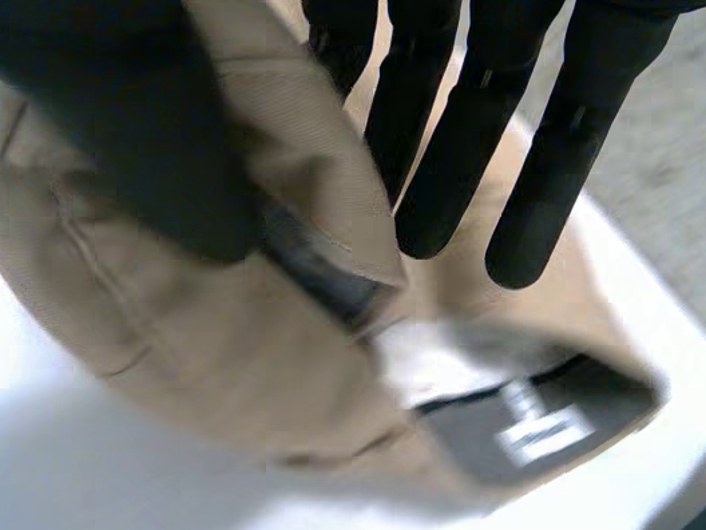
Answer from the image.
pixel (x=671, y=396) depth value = 39.4cm.
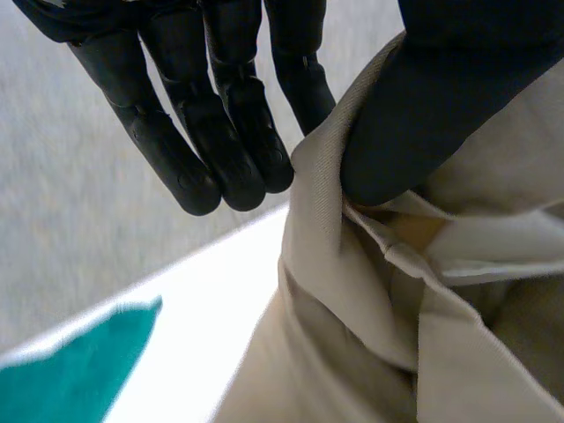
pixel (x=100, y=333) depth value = 44.6cm.
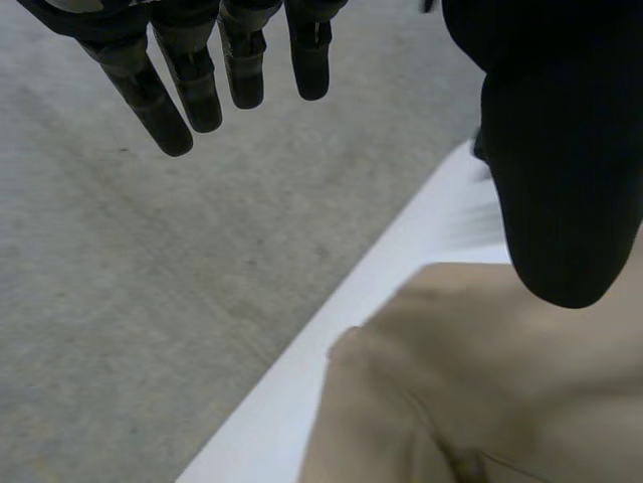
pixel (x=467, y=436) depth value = 26.3cm.
